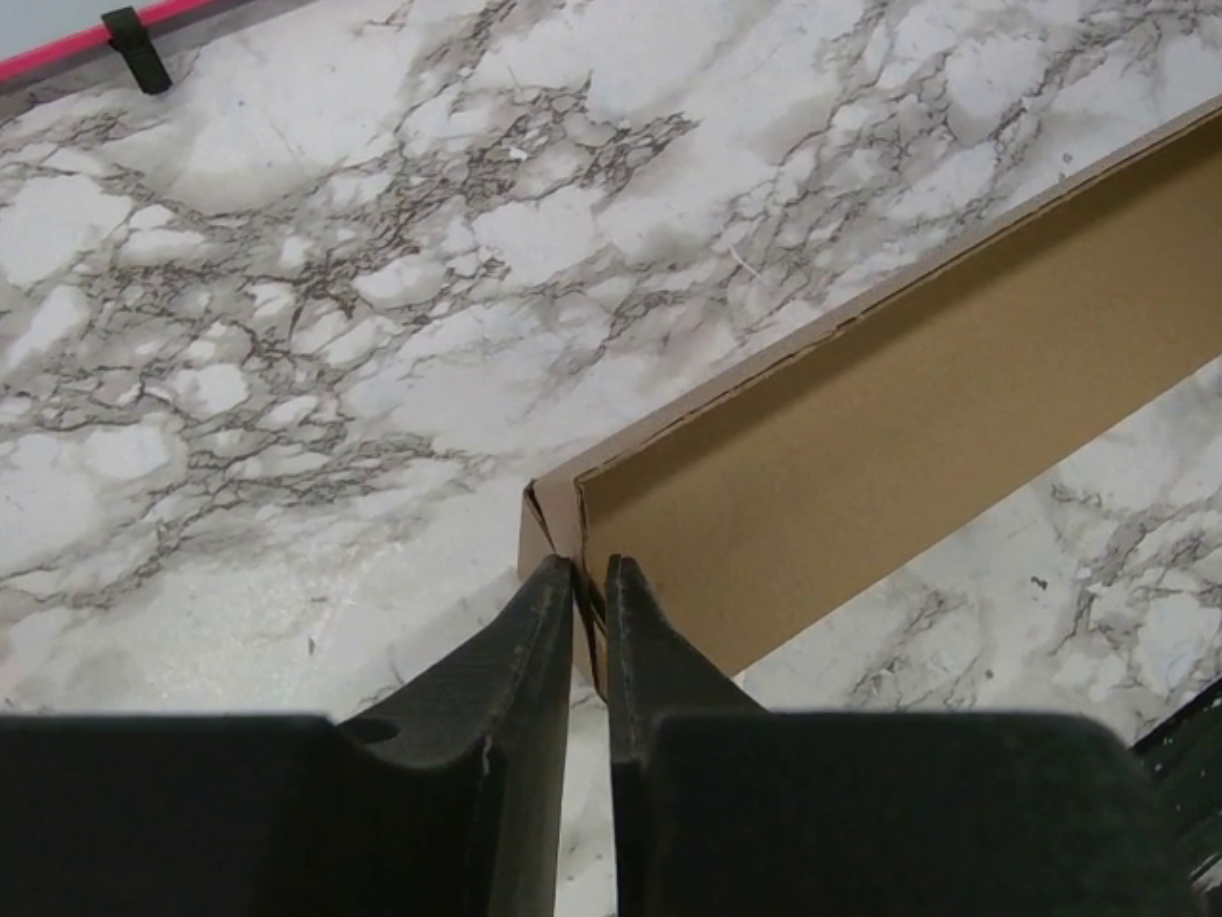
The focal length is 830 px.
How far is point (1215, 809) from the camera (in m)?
0.408
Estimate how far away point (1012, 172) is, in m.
0.439
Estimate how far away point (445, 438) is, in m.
0.366
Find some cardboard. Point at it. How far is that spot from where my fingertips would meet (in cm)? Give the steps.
Where the fingertips would meet: pixel (589, 573), depth: about 14.9 cm
Cardboard: pixel (810, 469), depth: about 19.8 cm
Forward = object depth - fingertip depth = 19.8 - 14.9 = 4.9 cm
Right of the fingertips: about 5.0 cm
Down from the fingertips: about -1.9 cm
Distance = sqrt(forward^2 + right^2 + down^2) = sqrt(4.9^2 + 5.0^2 + (-1.9)^2) = 7.3 cm
